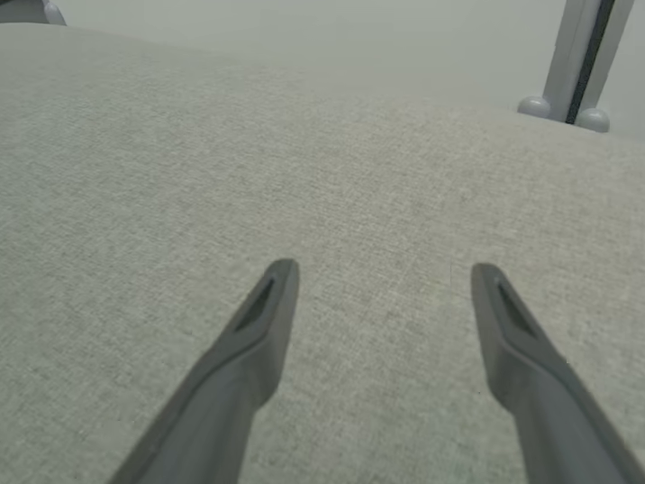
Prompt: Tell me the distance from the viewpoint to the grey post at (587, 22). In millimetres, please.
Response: 426 millimeters from the camera.

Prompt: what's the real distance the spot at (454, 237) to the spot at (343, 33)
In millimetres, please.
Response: Around 515 millimeters, point to point.

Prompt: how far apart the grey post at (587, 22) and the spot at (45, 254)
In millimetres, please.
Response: Close to 514 millimeters.

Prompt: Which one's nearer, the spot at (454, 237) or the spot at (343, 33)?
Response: The spot at (454, 237), it seems.

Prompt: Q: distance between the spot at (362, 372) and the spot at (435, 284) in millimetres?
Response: About 44 millimeters apart.

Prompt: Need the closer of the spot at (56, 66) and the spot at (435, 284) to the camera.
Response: The spot at (435, 284) sits closer.

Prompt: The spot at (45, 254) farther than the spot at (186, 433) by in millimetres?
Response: Estimated 125 millimeters.

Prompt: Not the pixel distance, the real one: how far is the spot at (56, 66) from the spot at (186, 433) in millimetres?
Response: That's roughly 383 millimeters.

